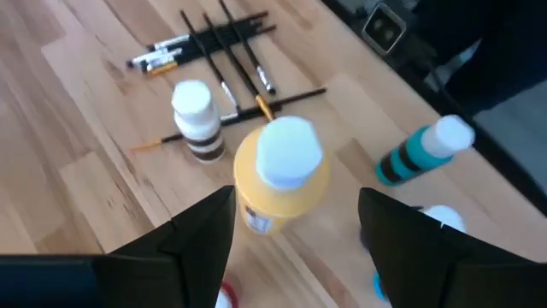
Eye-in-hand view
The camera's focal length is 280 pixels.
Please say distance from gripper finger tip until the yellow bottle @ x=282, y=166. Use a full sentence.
The separation between the fingertips and the yellow bottle @ x=282, y=166 measures 1.7 centimeters.
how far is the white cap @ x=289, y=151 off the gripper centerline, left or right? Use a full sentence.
The lateral offset of the white cap @ x=289, y=151 from the gripper fingertips is 0.5 centimeters to the left.
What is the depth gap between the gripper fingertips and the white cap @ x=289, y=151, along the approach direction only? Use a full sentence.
Along where the gripper points, the separation between its tips and the white cap @ x=289, y=151 is 1.0 centimeters.
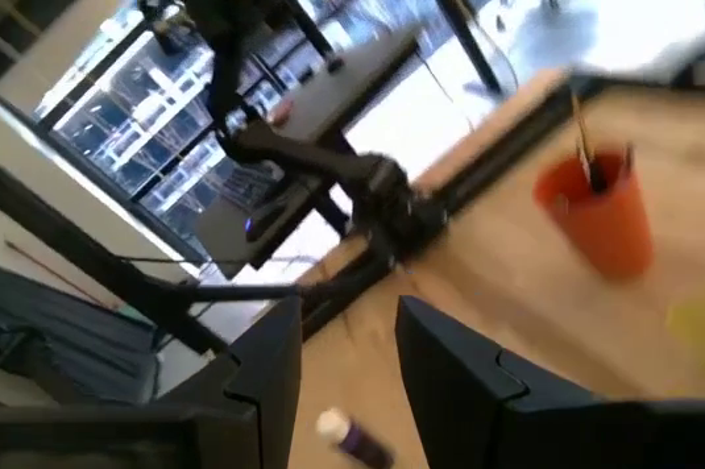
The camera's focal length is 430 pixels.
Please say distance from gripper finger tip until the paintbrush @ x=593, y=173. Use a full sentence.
The separation between the fingertips and the paintbrush @ x=593, y=173 measures 40.8 centimeters.
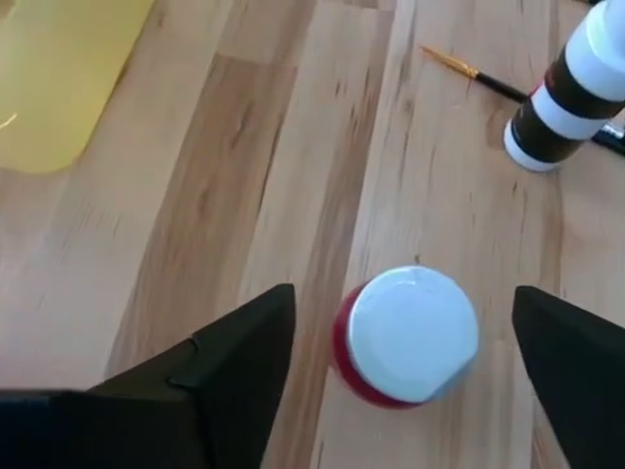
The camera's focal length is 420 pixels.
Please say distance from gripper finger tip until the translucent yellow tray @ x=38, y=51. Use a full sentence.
The separation between the fingertips and the translucent yellow tray @ x=38, y=51 measures 16.2 centimeters.
